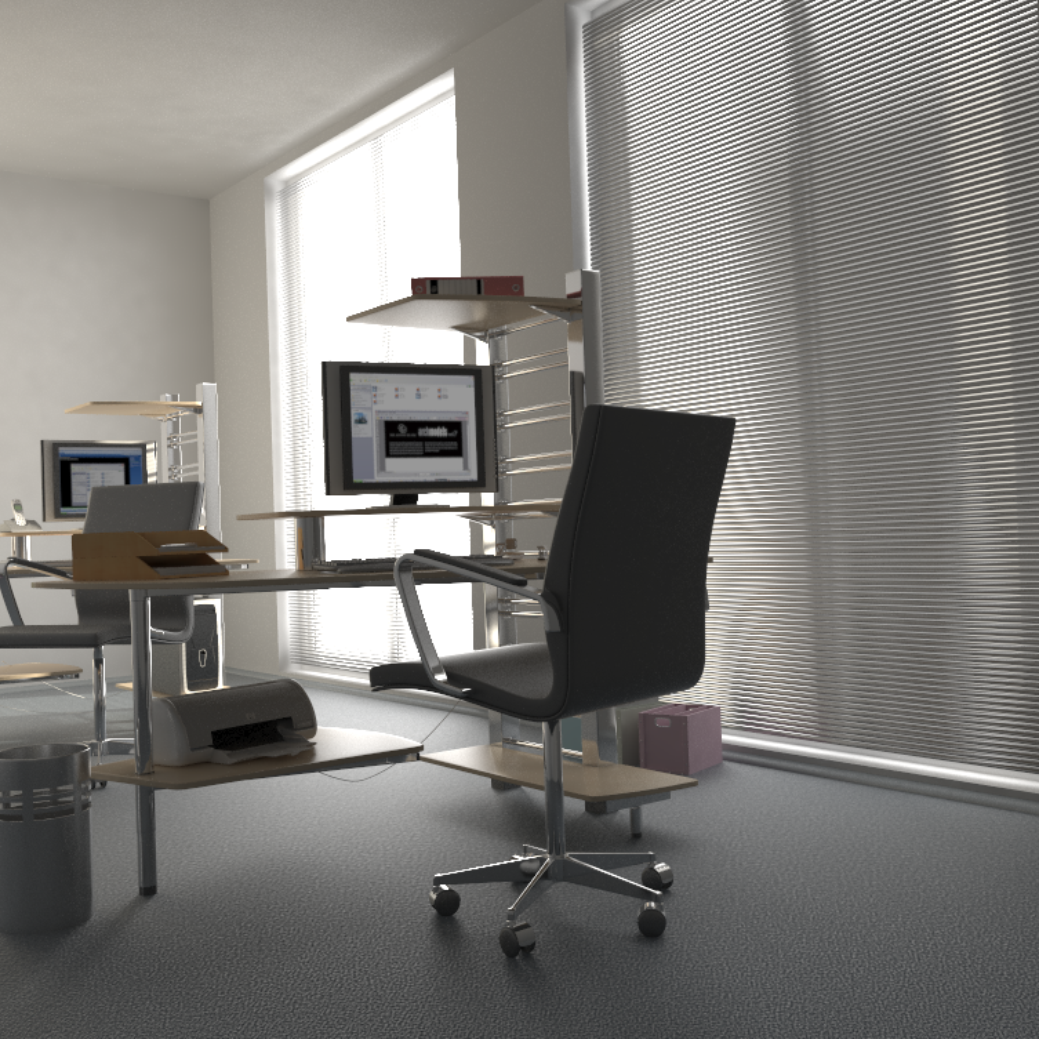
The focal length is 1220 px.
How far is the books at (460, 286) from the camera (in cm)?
360.9
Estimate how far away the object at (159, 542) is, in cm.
304.4
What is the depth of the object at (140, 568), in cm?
304.3
